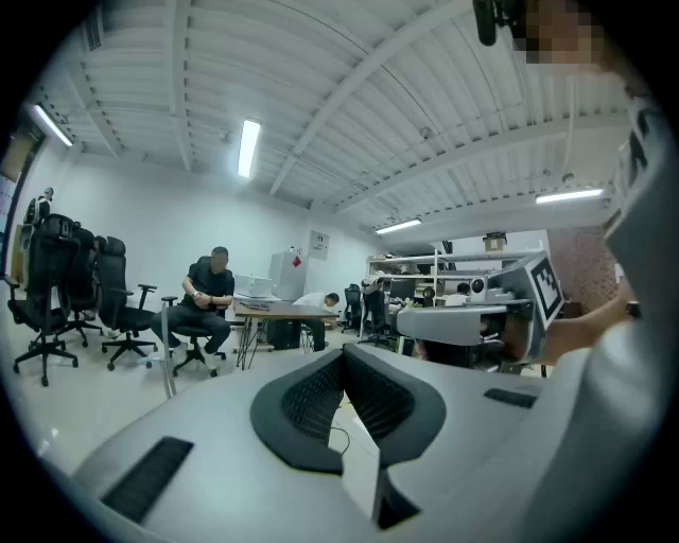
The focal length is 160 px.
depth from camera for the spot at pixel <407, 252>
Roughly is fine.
486 centimetres
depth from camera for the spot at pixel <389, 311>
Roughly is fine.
256 centimetres
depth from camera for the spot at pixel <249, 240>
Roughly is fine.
268 centimetres
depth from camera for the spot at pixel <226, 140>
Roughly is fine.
132 centimetres
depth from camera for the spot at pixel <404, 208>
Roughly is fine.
328 centimetres
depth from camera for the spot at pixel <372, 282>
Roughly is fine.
251 centimetres
